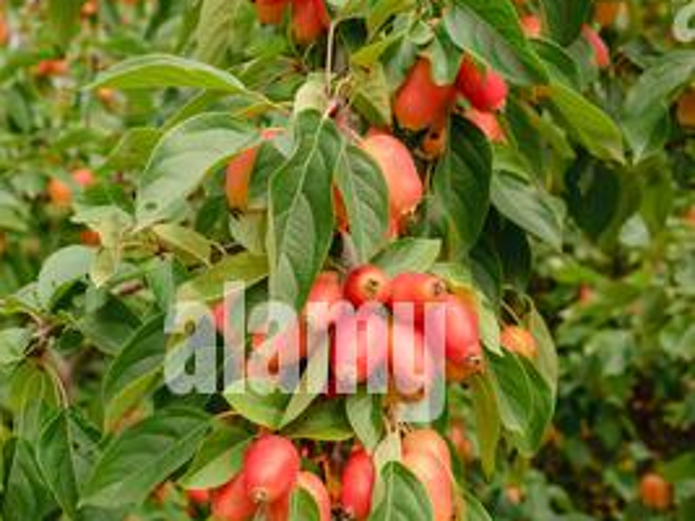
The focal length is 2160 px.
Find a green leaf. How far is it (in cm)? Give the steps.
Position in the image: (303, 209)
Opposite edges: (287, 303), (316, 113)
Size in pixels = sqrt((316 - 287)^2 + (303 - 113)^2) = 192 px
Physical size: about 8.6 cm
Distance from the camera = focal length * physical size / size in pixels = 2160 * 8.6 / 192 = 96.8 cm
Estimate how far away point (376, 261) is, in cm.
99.9
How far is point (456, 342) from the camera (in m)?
0.982
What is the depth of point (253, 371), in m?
0.977
